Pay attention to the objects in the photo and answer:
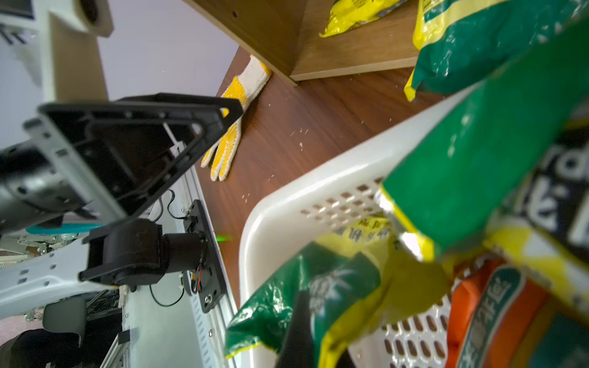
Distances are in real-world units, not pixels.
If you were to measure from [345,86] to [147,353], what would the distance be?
63.2 centimetres

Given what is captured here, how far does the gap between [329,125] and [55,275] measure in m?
0.371

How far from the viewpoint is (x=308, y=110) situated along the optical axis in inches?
10.49

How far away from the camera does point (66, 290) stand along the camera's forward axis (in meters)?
0.261

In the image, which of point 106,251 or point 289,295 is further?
point 106,251

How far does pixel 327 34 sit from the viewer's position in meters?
0.248

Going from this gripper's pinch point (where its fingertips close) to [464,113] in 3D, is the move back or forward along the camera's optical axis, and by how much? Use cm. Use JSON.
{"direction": "back", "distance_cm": 3.5}

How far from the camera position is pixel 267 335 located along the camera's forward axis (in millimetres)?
86

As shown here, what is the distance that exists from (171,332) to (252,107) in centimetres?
42.4

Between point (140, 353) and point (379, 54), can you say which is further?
point (140, 353)

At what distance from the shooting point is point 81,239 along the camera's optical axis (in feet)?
0.887

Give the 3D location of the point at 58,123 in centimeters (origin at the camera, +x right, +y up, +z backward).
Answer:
(-12.2, 2.9, -10.5)

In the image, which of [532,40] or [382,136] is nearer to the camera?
[382,136]

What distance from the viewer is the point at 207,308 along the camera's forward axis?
0.327 metres

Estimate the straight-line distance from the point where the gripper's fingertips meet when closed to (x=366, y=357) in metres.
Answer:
0.111

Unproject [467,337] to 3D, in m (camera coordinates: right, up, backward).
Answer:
(0.092, -0.077, -0.111)

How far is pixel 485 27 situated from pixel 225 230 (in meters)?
0.358

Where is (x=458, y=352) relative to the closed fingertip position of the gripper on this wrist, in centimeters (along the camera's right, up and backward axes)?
(8.9, -3.8, -2.0)

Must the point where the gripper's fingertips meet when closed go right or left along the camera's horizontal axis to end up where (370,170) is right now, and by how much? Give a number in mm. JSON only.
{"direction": "right", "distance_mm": 33}

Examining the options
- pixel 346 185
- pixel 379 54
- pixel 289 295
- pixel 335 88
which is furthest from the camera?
pixel 335 88

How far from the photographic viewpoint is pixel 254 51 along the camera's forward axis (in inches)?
9.73

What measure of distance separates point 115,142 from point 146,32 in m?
0.427

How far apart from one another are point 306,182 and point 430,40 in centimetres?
13.3

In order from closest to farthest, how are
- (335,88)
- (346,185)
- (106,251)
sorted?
(346,185) → (335,88) → (106,251)

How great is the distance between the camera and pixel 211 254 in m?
0.344

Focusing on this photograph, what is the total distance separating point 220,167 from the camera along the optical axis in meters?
0.377

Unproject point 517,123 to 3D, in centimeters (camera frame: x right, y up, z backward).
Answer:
(5.9, 1.5, -5.5)
